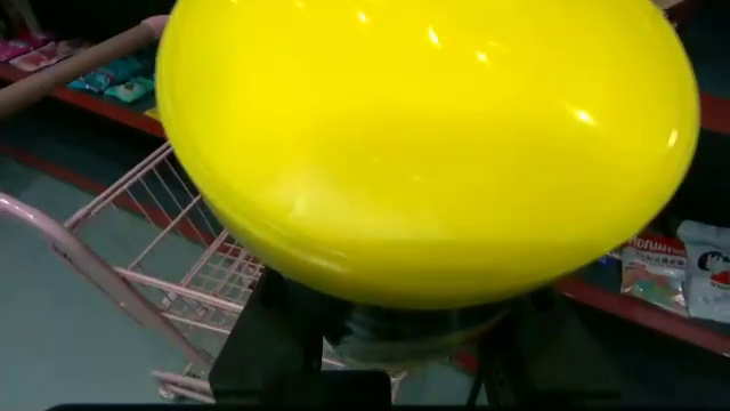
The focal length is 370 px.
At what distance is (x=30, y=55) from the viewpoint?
3.933ft

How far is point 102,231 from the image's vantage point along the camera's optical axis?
1.43 m

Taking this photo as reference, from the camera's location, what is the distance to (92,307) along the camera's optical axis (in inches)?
48.29

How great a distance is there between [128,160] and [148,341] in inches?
32.80

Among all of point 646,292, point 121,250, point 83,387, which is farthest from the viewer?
point 121,250

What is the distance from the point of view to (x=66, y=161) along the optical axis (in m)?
1.60

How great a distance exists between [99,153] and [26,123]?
17.47 inches

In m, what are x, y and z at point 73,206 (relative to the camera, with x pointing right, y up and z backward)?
(-1.191, 0.024, -1.507)

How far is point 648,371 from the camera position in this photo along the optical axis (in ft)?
3.36

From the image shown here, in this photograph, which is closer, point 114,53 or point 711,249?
point 114,53

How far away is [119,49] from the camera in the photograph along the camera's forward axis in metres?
0.55

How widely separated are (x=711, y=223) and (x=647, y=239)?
0.808ft

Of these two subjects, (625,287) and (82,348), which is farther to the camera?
(82,348)

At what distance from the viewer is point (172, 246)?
1.32 metres

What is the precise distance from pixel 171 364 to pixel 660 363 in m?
1.39

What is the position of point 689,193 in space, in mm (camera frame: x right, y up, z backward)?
(760, 43, -870)

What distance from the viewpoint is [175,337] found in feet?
1.75
